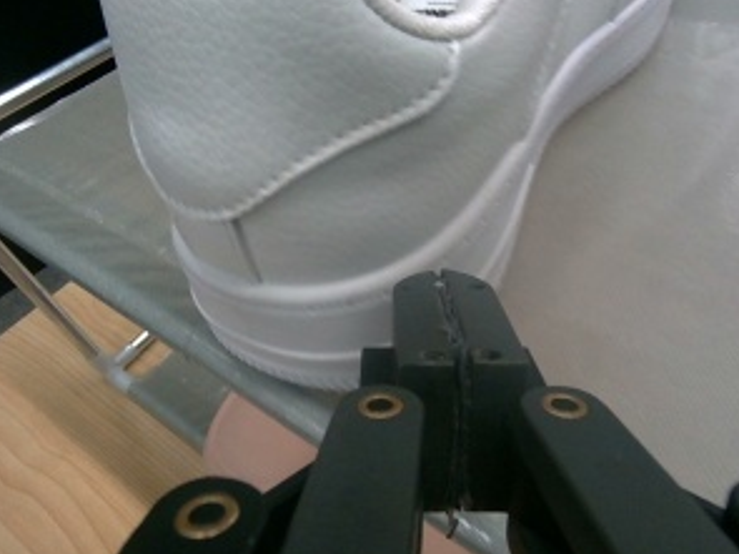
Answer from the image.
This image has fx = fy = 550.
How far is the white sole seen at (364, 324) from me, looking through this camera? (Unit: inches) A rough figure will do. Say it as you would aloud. Four inches
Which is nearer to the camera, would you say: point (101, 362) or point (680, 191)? Point (680, 191)
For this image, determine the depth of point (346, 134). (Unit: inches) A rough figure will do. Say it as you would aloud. Four inches
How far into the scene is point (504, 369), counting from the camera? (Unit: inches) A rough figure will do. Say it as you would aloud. Three inches
